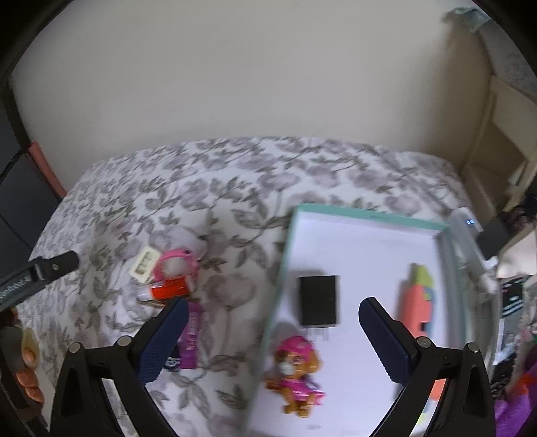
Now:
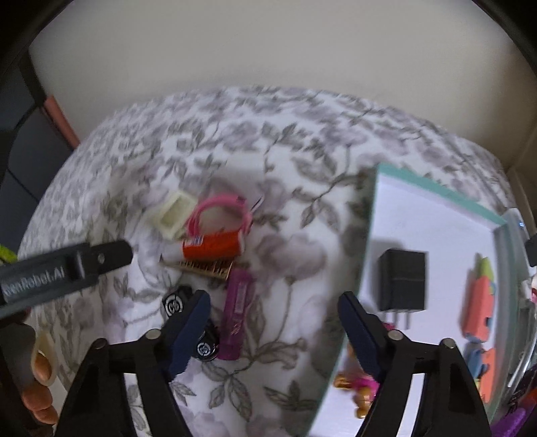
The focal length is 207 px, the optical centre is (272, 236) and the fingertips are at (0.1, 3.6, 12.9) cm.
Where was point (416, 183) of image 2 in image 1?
[336, 214]
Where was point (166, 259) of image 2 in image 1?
[141, 299]
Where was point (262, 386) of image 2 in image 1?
[215, 390]
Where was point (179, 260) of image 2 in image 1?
[150, 299]
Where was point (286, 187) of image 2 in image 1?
[227, 235]
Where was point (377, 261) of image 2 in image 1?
[296, 287]
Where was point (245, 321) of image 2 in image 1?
[198, 340]
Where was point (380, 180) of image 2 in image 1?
[300, 219]
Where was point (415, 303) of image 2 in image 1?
[327, 320]
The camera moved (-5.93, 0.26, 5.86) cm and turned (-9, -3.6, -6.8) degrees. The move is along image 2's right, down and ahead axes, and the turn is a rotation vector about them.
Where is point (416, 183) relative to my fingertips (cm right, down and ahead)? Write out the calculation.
In image 1: (336, 214)
Lens distortion: too large to triangulate
Depth by eye: about 19.1 cm
Right of the camera: about 16.6 cm
Down from the camera: about -6.2 cm
From the fingertips = (right, down, depth) - fingertips = (16.6, -6.2, 19.1) - (0.1, 3.6, 12.9) = (16.5, -9.8, 6.2) cm
Between the fingers? no
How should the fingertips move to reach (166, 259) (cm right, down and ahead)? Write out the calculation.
In image 1: (141, 299)
Lens distortion: too large to triangulate
Depth by eye: about 17.0 cm
Right of the camera: about -9.7 cm
Down from the camera: about 2.0 cm
From the fingertips = (right, down, depth) - fingertips = (-9.7, 2.0, 17.0) - (0.1, 3.6, 12.9) = (-9.8, -1.6, 4.1) cm
Between the fingers? no
